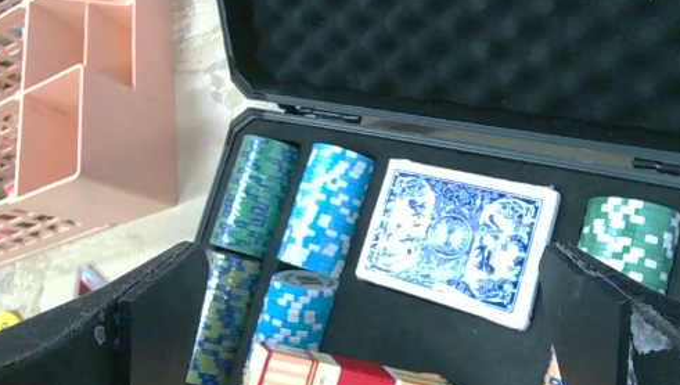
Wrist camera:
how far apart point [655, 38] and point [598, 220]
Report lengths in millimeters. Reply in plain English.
A string stretched from point [655, 38] to point [598, 220] would measure 83mm.

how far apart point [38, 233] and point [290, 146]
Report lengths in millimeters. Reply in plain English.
A string stretched from point [38, 233] to point [290, 146] would measure 262mm.

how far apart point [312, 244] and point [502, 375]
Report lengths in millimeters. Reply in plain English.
A string stretched from point [312, 244] to point [502, 375] would measure 115mm.

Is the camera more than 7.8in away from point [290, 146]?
Yes.

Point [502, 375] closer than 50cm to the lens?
Yes.

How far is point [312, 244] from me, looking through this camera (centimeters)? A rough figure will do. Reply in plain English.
Along the camera's viewing axis, point [312, 244] is 32cm out.

